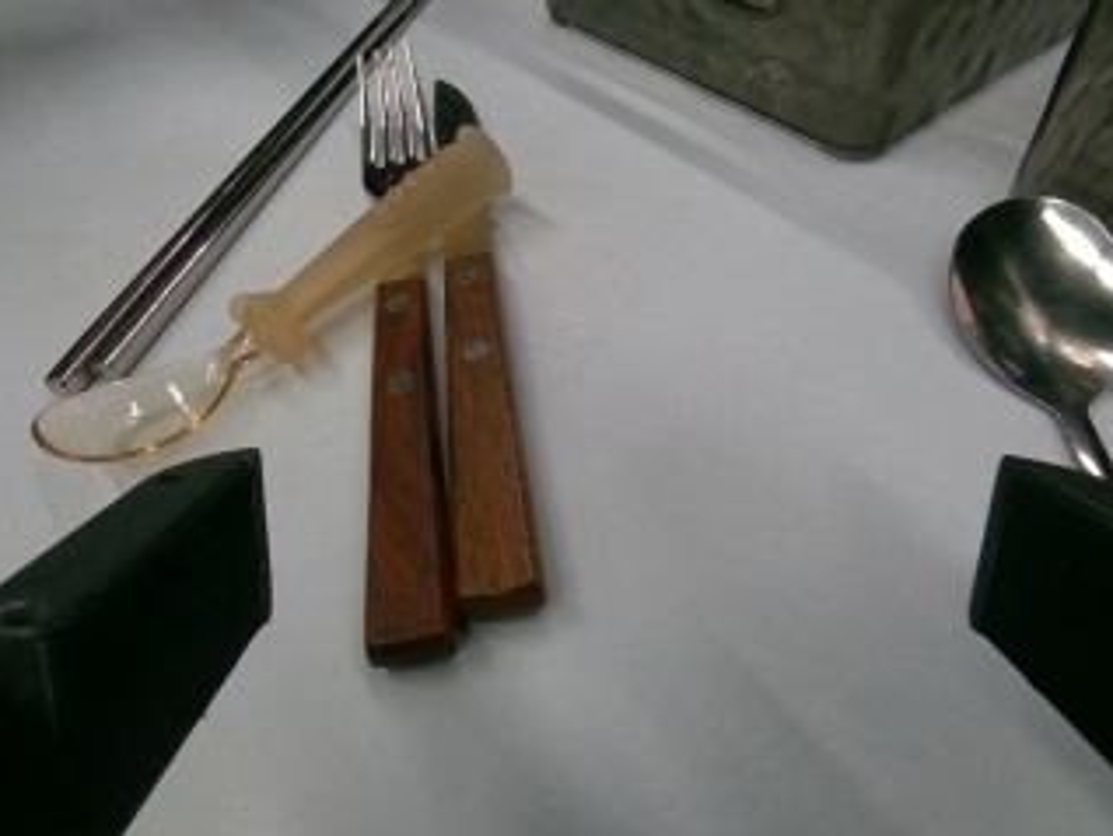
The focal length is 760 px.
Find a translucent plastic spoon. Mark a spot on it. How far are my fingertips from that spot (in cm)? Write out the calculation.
Where the fingertips would meet: at (602, 464), depth ~ 11.2 cm
Translucent plastic spoon: at (131, 414), depth ~ 16.9 cm
Forward = object depth - fingertip depth = 16.9 - 11.2 = 5.7 cm
Right of the fingertips ~ -10.1 cm
Down from the fingertips ~ -0.8 cm
Straight-line distance = sqrt(forward**2 + right**2 + down**2) = sqrt(5.7**2 + (-10.1)**2 + (-0.8)**2) = 11.6 cm
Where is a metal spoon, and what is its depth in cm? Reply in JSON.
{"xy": [1041, 278], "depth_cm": 16.2}
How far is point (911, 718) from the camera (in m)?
0.121
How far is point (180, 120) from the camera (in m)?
0.273
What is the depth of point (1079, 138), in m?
0.169
